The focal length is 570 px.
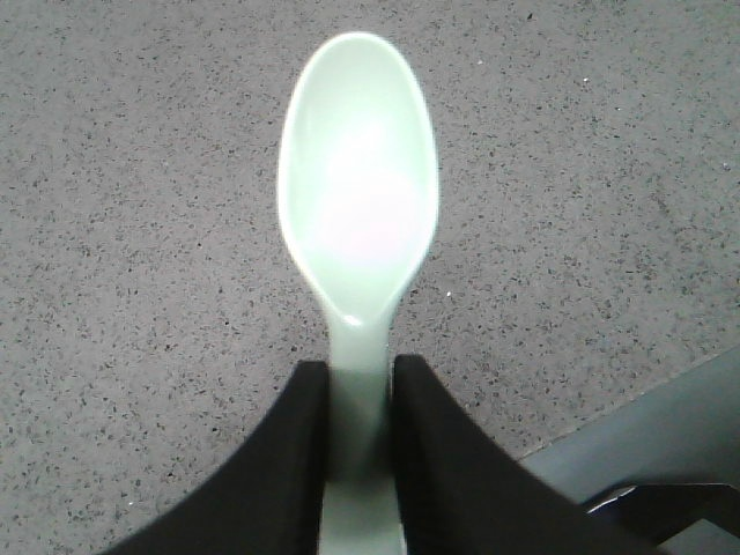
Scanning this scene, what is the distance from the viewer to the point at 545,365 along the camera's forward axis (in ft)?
0.980

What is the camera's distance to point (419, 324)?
311mm

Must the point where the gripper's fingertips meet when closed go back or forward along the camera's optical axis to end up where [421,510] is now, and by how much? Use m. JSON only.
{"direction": "back", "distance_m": 0.033}

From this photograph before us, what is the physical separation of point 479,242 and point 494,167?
2.07 inches

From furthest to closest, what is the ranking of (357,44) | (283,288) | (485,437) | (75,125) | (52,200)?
(75,125), (52,200), (283,288), (357,44), (485,437)

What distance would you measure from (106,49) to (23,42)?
6.3 cm

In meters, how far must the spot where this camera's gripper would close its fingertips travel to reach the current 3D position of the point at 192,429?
0.201

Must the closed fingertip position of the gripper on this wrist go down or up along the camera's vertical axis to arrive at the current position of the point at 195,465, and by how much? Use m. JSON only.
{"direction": "down", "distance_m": 0.075}

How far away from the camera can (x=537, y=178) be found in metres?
0.346

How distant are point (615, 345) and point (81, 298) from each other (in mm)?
292

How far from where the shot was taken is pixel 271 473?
7.6 centimetres

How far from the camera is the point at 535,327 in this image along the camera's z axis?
0.307 metres

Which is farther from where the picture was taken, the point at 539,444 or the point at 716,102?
the point at 716,102

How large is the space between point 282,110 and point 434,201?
0.281 metres

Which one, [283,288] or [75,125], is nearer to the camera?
[283,288]

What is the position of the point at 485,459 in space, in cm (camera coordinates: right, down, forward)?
(1.8, 2.9, 8.0)

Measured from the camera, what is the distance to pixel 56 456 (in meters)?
0.291

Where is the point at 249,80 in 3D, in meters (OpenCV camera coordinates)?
(-0.074, -0.118, 0.390)

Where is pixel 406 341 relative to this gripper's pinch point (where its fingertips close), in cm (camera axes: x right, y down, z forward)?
(2.6, 1.7, 18.7)

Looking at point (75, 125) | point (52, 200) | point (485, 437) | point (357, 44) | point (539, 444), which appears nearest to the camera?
point (485, 437)

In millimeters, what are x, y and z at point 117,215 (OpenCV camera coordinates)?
(-145, -23, 348)

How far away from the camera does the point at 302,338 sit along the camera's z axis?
311 millimetres

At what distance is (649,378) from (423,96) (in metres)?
0.213

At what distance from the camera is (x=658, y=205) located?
33.4cm

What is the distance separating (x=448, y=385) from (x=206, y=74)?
26.1cm

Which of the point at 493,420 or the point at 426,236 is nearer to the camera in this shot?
the point at 426,236

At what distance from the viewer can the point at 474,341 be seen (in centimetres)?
30.6
